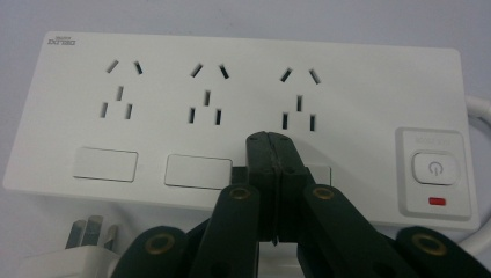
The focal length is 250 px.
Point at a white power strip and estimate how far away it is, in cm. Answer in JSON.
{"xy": [243, 104], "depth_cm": 12.0}
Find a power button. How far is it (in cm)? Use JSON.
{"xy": [434, 168], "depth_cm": 10.7}
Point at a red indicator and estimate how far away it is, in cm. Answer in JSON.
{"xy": [438, 202], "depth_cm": 10.4}
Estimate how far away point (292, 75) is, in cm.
12.2
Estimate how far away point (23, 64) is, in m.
0.159
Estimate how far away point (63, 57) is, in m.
0.132
